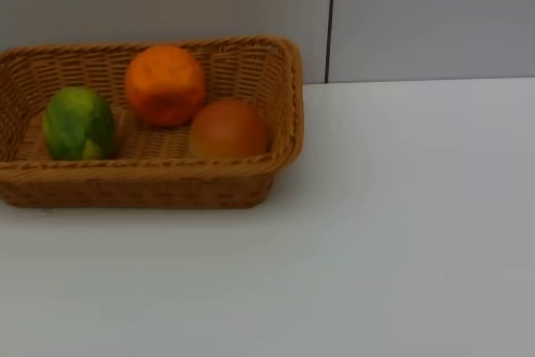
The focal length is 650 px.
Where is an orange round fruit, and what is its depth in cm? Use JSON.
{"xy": [164, 81], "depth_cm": 56.7}
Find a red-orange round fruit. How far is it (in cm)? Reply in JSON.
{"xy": [229, 129], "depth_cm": 52.9}
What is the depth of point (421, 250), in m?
0.497
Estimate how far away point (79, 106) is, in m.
0.543
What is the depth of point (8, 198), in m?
0.544
